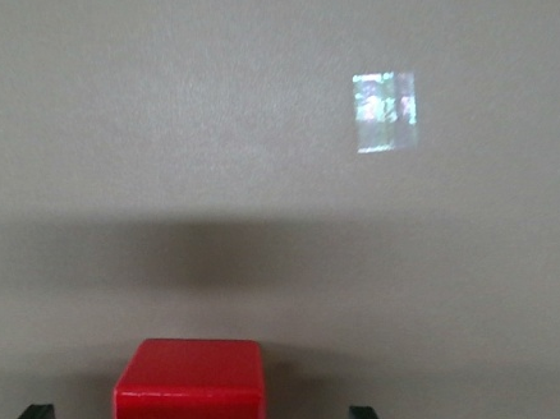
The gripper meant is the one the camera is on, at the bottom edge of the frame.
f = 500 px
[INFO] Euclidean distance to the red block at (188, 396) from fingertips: 0.013 metres
